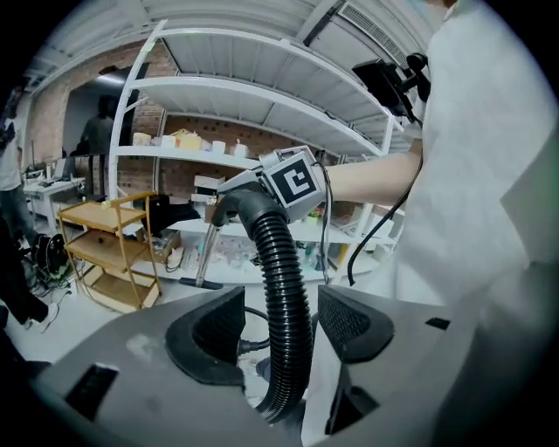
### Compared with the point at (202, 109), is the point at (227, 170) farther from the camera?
yes

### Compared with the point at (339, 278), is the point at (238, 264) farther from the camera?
no

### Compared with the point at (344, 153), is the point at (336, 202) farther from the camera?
yes

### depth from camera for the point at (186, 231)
~1.18 m

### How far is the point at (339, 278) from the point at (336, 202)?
~1.00 m

